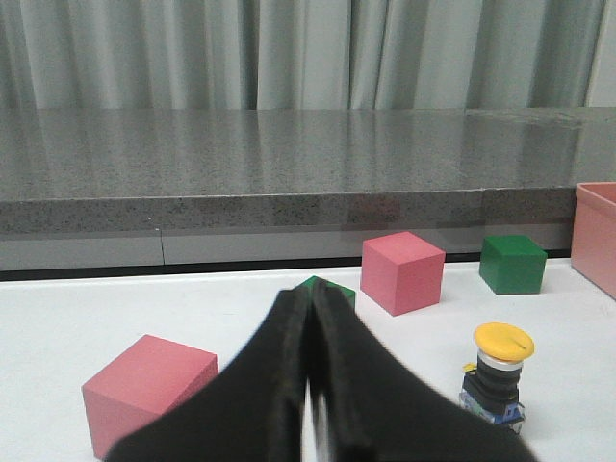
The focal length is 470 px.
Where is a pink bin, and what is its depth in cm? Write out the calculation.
Position in the image: (593, 247)
Edge pixels: (593, 183), (593, 281)
Apparent size = 281 - 183 = 98 px
True size: about 11.2 cm
Depth = focal length * true size / apparent size = 470 * 11.2 / 98 = 53.7 cm
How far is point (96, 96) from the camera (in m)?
1.110
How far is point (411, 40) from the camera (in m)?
1.141
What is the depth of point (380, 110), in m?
1.126
